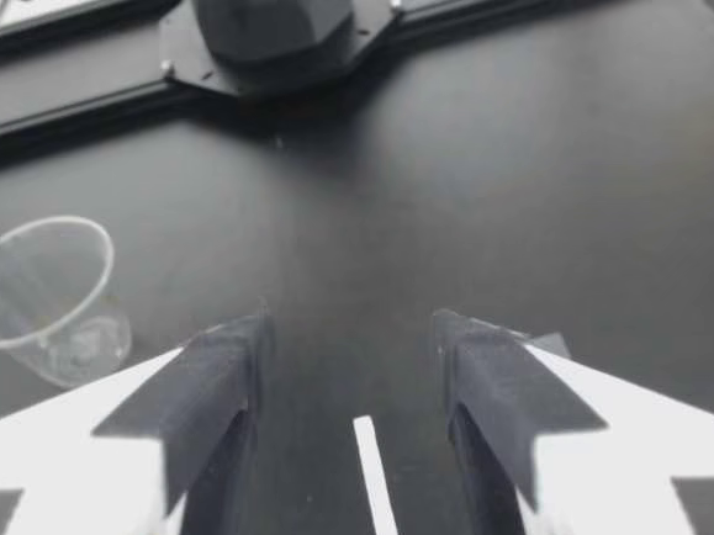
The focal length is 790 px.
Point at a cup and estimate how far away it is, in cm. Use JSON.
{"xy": [33, 303], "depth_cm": 47.7}
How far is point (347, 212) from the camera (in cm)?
50.4
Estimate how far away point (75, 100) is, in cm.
63.5
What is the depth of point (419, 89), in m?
0.570
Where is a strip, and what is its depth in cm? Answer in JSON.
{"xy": [375, 507], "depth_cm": 37.5}
